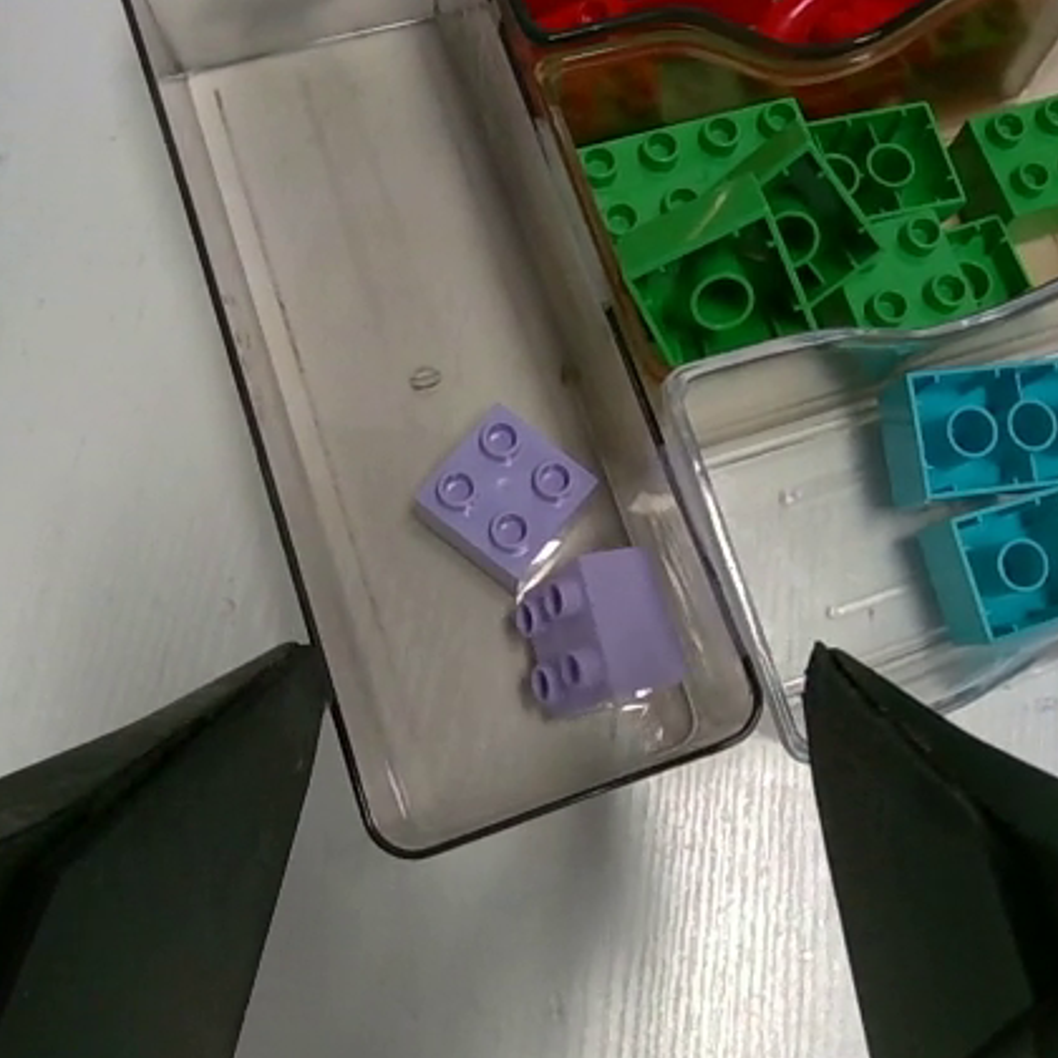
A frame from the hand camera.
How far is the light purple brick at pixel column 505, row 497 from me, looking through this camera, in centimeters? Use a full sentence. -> The camera is separated from the light purple brick at pixel column 505, row 497 by 23.4 cm.
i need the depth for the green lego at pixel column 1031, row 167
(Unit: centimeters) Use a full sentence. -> Relative to the camera, the green lego at pixel column 1031, row 167 sits at a depth of 26.5 cm.
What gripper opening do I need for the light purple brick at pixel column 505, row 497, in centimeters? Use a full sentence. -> The width of the light purple brick at pixel column 505, row 497 is 3.1 cm.
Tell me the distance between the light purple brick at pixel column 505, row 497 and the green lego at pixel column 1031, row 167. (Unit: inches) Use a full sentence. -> The distance from the light purple brick at pixel column 505, row 497 to the green lego at pixel column 1031, row 167 is 6.7 in.
